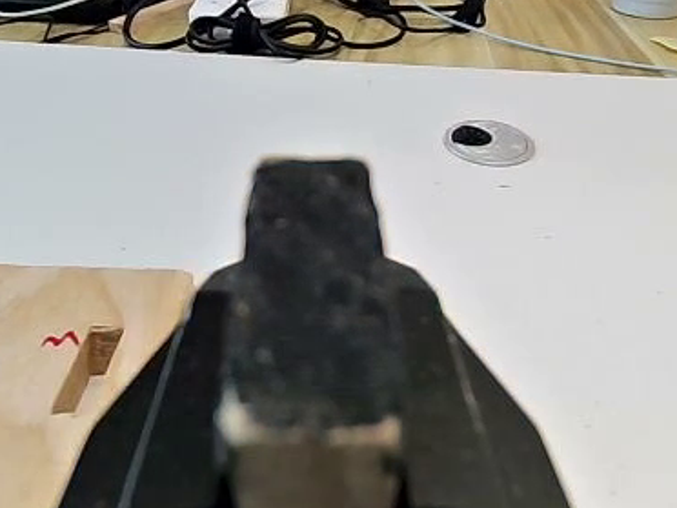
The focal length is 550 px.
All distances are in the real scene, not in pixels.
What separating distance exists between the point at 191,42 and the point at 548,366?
399mm

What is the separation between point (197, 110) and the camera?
390 millimetres

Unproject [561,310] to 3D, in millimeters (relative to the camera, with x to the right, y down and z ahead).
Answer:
(101, 25, 259)

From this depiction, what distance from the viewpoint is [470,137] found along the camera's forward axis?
374 mm

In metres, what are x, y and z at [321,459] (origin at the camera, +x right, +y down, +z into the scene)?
(-0.002, 0.021, 0.057)

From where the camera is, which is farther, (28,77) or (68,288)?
(28,77)

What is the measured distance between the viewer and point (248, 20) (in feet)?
1.553

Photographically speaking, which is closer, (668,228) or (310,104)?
(668,228)

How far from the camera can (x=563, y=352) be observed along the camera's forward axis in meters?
0.241

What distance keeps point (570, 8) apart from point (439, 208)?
1.452 feet

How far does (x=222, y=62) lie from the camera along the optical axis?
45.3 centimetres

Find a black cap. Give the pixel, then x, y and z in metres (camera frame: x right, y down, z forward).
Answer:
[470, 137], at (0.089, -0.079, 0.374)

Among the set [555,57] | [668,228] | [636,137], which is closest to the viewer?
[668,228]

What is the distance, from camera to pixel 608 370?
0.770ft

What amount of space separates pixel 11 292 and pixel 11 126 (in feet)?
0.664

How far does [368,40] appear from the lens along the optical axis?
52.6 centimetres

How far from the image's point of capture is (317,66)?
0.456m

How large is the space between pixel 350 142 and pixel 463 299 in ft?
0.491
